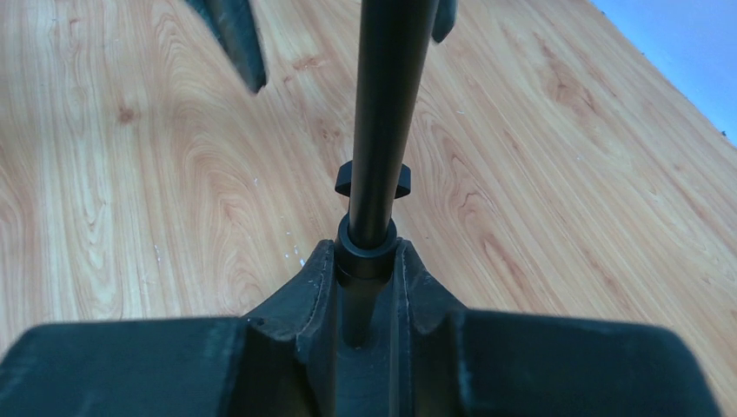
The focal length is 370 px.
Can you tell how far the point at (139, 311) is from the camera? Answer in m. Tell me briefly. The distance between the lens and the point at (139, 311) is 0.242m.
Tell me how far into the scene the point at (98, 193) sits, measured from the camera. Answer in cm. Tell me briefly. Measured from the camera, the point at (98, 193) is 27.5cm away.
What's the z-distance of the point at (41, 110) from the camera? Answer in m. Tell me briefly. The point at (41, 110) lies at roughly 0.301m from the camera.
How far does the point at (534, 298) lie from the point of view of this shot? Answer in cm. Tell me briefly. The point at (534, 298) is at a depth of 28.9cm.
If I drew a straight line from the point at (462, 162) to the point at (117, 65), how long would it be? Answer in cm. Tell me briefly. The real-world distance between the point at (462, 162) and the point at (117, 65) is approximately 32.6cm.
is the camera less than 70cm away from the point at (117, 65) Yes
